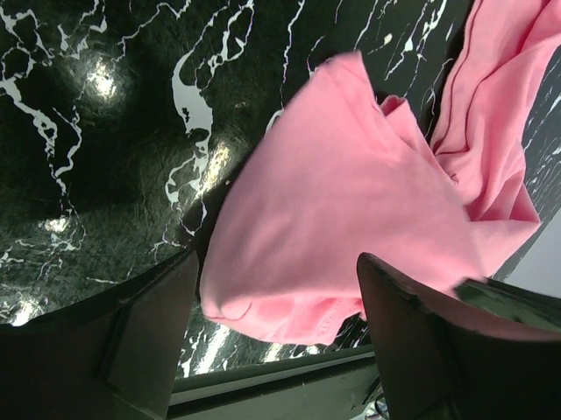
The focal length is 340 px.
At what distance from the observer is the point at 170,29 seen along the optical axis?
128 millimetres

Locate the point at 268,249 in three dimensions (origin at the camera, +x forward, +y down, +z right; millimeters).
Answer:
(180, 19, -7)

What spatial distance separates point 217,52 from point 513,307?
21.1cm

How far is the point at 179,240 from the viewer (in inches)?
7.09

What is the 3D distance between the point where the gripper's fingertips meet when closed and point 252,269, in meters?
0.034

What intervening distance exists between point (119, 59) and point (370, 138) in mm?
138

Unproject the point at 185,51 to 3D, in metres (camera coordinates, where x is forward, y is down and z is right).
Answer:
(0.135, -0.065, -0.038)

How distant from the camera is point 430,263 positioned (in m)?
0.202

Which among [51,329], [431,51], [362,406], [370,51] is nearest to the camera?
[51,329]

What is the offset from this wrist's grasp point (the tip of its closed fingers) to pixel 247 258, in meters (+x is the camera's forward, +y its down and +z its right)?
(0.030, 0.004, -0.016)

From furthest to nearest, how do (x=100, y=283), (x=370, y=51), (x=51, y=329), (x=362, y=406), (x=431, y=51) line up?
1. (x=362, y=406)
2. (x=431, y=51)
3. (x=370, y=51)
4. (x=100, y=283)
5. (x=51, y=329)

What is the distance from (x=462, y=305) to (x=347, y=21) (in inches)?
5.88

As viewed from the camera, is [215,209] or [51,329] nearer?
[51,329]

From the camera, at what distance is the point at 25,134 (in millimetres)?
119

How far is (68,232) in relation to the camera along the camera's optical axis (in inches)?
5.68

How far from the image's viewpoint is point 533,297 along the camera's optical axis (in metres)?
0.200

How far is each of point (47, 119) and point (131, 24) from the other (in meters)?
0.045

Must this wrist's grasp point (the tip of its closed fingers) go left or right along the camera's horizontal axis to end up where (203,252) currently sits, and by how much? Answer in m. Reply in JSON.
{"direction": "left", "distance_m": 0.042}

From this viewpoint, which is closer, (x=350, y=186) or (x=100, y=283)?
(x=100, y=283)

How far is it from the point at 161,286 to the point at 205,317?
12.9 cm

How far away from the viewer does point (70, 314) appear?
7.5 centimetres

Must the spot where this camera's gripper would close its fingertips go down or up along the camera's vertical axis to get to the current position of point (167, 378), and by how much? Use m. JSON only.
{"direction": "down", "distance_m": 0.035}

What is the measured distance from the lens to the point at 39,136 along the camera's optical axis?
121 mm

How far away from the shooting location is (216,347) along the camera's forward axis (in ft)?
0.810

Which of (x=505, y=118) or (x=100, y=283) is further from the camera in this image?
(x=505, y=118)

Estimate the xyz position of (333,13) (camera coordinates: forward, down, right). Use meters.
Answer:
(0.166, -0.098, 0.025)

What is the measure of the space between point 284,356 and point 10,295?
0.228 m
